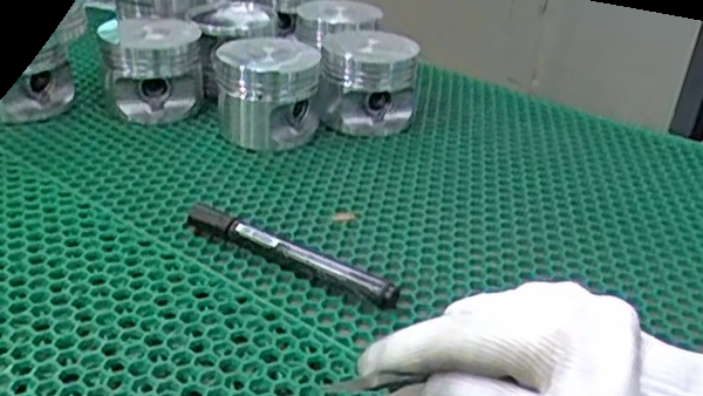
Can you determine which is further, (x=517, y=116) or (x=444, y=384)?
(x=517, y=116)

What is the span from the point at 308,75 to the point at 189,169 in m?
0.115

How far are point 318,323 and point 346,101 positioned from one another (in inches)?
9.39

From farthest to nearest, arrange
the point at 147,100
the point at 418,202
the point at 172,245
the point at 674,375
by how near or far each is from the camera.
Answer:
the point at 147,100, the point at 418,202, the point at 172,245, the point at 674,375

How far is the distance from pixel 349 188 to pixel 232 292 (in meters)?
0.141

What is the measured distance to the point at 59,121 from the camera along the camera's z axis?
55.9cm

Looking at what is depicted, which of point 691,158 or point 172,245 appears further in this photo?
point 691,158

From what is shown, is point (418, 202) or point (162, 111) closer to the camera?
point (418, 202)

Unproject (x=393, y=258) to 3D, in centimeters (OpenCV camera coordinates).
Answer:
(2.5, 3.7, 43.4)

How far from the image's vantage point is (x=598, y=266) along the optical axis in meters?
0.449

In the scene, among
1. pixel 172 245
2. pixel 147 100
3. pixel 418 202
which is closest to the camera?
pixel 172 245

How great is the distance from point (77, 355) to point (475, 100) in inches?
16.01

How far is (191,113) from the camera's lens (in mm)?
580

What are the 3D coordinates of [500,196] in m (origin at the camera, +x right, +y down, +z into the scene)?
(0.108, -0.001, 0.510)

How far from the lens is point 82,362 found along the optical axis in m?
0.341

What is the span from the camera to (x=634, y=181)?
0.546 meters

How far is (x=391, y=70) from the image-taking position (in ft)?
1.834

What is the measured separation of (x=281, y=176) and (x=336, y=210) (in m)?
0.061

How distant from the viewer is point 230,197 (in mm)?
481

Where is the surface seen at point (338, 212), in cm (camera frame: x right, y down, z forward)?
(-0.9, 1.0, 47.3)

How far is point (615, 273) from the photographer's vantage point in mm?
442

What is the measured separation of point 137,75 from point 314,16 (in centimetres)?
16.8

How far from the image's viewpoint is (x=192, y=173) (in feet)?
1.661
